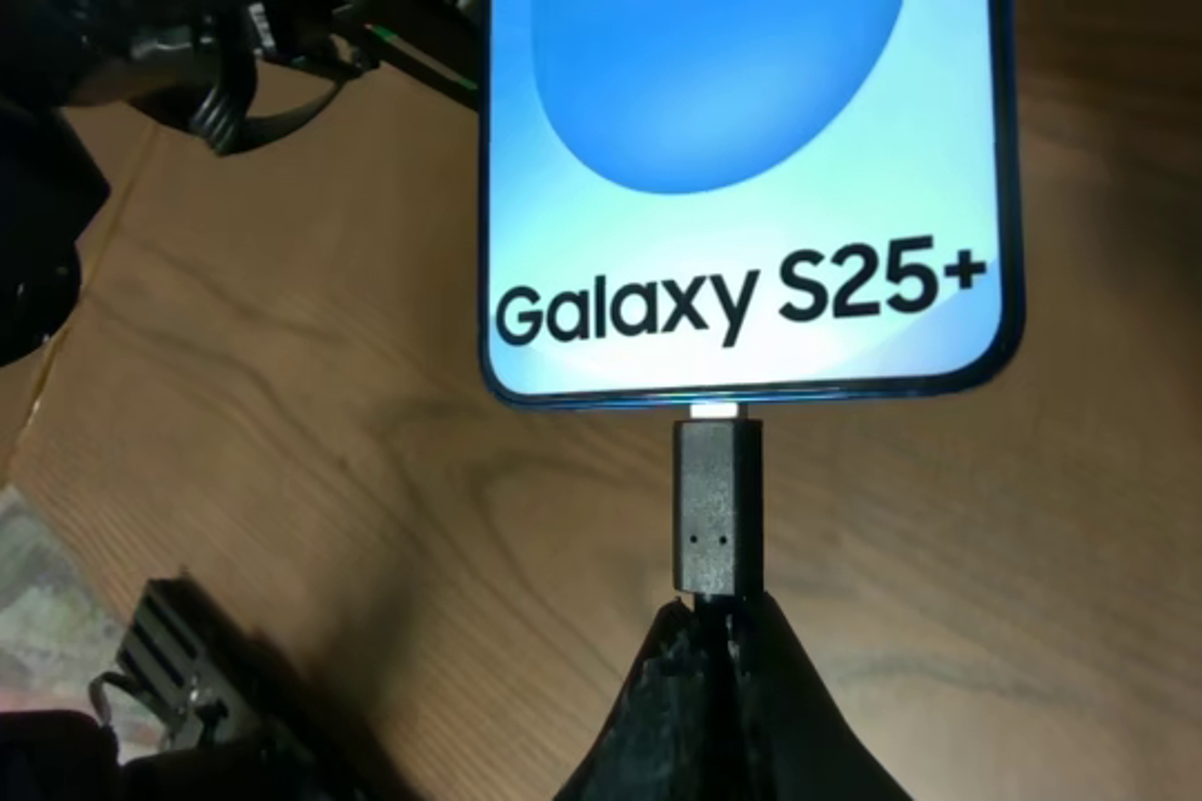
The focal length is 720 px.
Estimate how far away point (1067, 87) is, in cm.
28.4
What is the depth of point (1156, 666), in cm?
22.9
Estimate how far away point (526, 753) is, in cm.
33.6
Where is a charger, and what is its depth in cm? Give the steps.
Location: (717, 510)
Edges: (717, 417), (717, 597)
Apparent span = 597 - 417 = 180 px
True span ≈ 2.2 cm
Depth = focal length × true span / apparent span = 720 × 2.2 / 180 = 8.8 cm
